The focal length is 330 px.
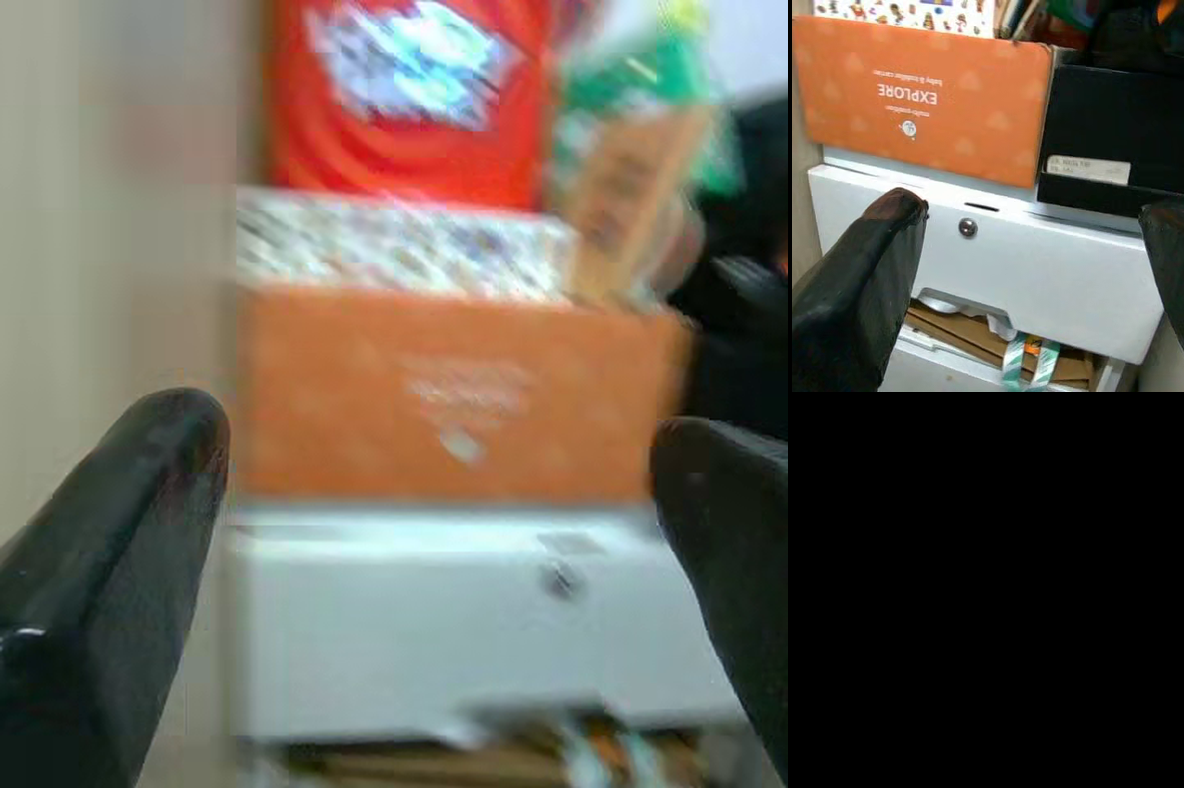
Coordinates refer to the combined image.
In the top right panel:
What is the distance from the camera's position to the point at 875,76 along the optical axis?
1.126ft

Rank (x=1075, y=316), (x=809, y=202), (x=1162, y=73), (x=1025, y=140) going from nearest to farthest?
(x=1162, y=73) < (x=1025, y=140) < (x=1075, y=316) < (x=809, y=202)

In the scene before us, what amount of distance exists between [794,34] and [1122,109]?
337 mm

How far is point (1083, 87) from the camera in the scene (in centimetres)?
25.5

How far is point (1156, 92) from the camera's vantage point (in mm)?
239

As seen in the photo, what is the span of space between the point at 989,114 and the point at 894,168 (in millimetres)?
143

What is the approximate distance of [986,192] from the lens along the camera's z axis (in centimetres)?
36.6

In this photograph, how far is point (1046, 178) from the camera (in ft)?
0.974

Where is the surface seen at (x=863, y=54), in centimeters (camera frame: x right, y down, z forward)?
(-12.4, -14.1, 33.9)

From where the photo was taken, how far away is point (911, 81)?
33.1 cm

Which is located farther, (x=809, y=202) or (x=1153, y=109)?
(x=809, y=202)

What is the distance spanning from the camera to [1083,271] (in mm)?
341

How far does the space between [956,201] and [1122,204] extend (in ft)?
0.563

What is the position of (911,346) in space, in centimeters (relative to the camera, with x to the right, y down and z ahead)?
(-11.3, 22.4, 50.4)

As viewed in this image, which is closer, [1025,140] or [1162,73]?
[1162,73]

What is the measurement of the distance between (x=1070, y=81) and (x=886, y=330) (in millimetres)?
236

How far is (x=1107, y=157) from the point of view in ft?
0.892
